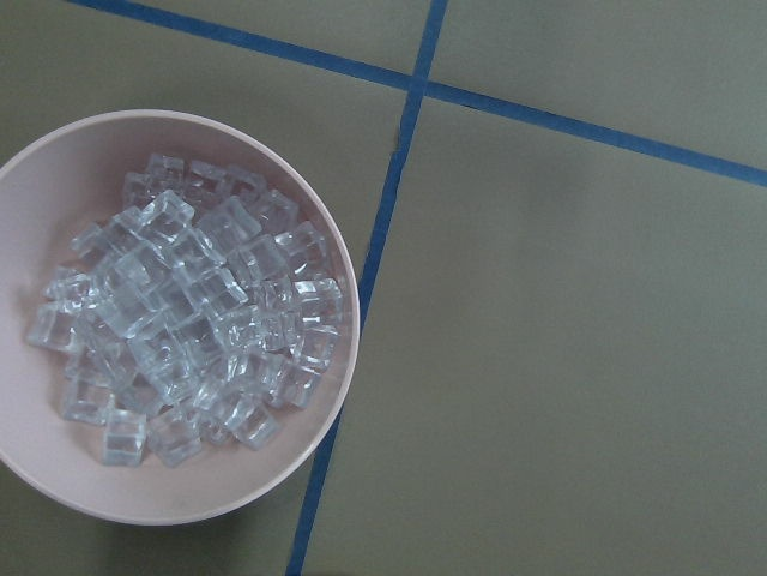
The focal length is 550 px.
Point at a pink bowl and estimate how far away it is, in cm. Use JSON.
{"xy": [62, 183], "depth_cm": 29.2}
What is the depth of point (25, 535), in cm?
36.8
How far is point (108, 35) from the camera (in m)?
0.353
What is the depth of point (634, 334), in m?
0.373
